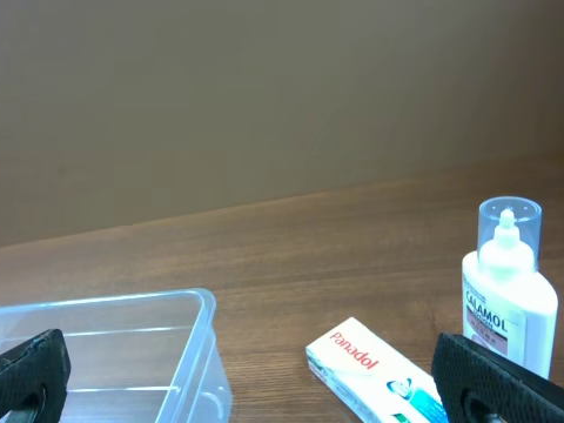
Should the hand be moved left or right to match up with the bottle at (508, 291)?
To line up with the bottle at (508, 291), the gripper must shift right.

Range to the bottle at (508, 291)?
From the look of it, the bottle at (508, 291) is 21.4 cm from the camera.

